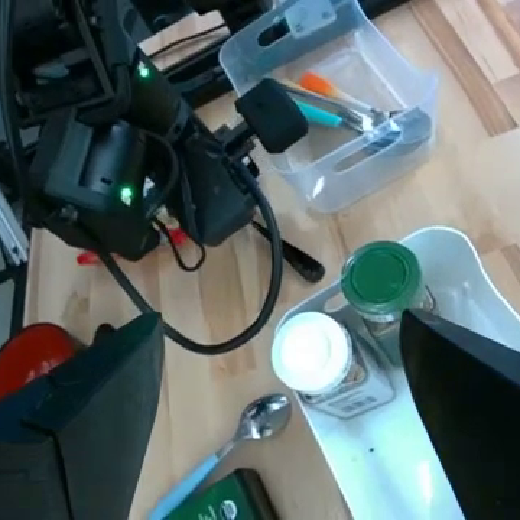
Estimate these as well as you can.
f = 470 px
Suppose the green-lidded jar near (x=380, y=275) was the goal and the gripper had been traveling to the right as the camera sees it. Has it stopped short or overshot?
stopped short
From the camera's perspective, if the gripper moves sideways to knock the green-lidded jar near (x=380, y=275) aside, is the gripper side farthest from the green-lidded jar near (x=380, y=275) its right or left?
left
